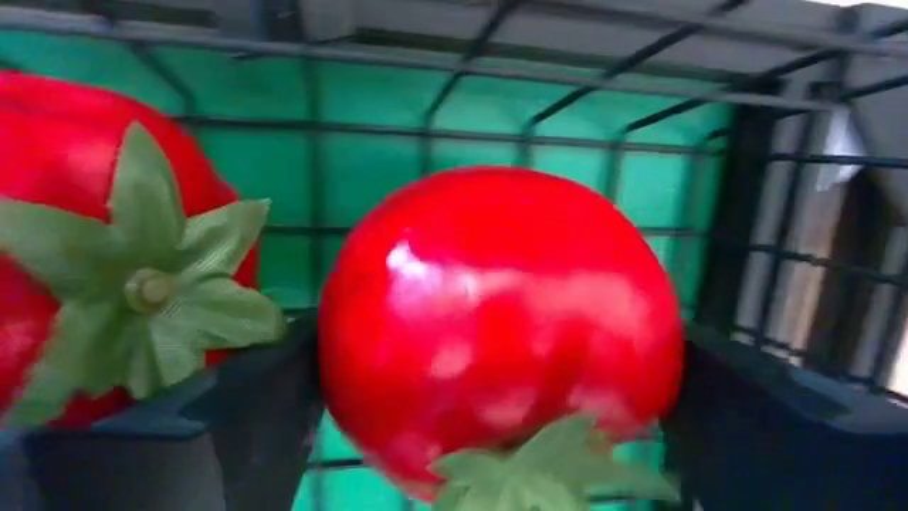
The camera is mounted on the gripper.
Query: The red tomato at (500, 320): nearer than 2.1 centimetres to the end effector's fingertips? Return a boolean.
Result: False
